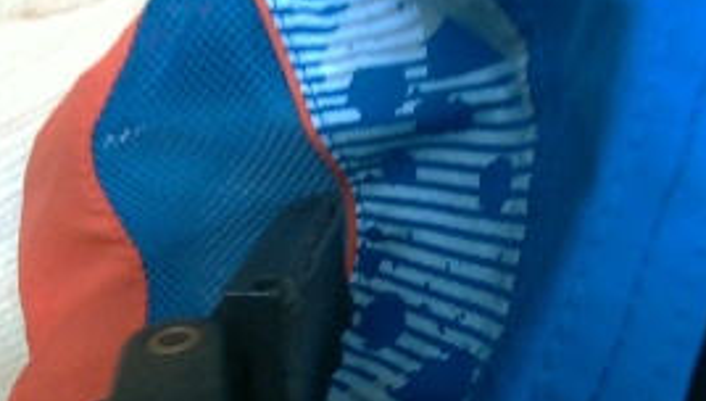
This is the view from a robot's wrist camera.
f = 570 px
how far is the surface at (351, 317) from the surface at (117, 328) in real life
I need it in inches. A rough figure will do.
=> 2 inches
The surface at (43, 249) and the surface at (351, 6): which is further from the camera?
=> The surface at (43, 249)
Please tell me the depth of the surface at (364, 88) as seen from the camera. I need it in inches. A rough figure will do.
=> 4 inches
